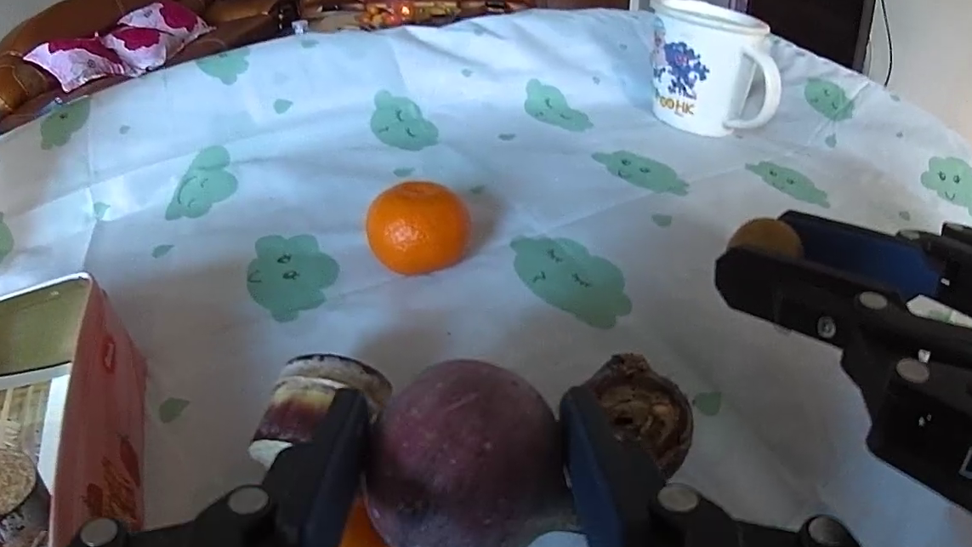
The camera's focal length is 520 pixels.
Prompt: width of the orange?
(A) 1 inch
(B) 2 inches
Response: B

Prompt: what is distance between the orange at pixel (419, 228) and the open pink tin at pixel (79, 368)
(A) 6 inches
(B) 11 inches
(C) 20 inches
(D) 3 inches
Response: A

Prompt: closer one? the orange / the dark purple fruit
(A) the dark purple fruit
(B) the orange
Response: A

